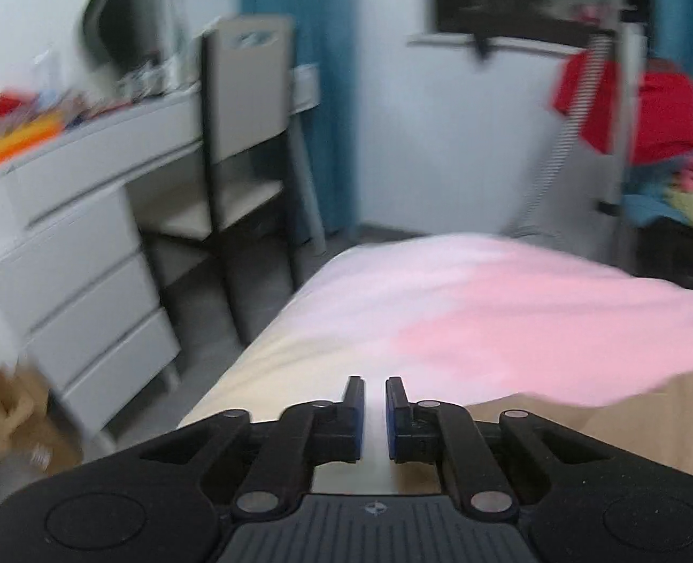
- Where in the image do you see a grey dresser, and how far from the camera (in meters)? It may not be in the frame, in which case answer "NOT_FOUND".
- (78, 249), 0.705 meters
